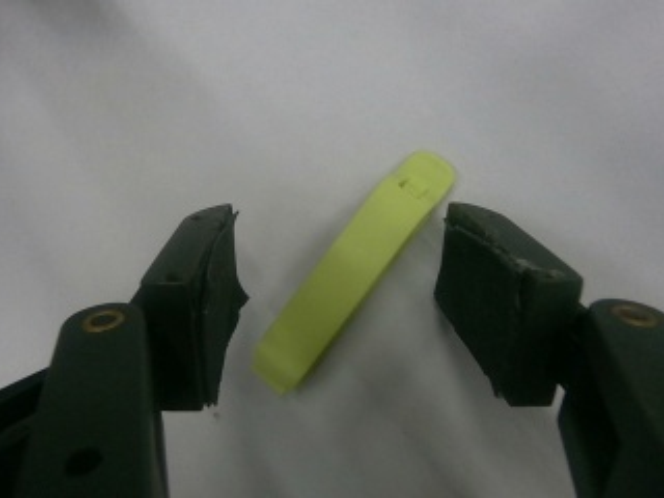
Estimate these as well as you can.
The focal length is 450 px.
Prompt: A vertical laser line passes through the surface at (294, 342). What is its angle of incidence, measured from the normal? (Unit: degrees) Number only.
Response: 4

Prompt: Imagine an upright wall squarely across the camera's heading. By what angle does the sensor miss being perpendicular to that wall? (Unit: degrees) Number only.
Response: 13

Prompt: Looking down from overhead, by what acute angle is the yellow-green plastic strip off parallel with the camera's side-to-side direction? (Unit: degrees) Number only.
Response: 53

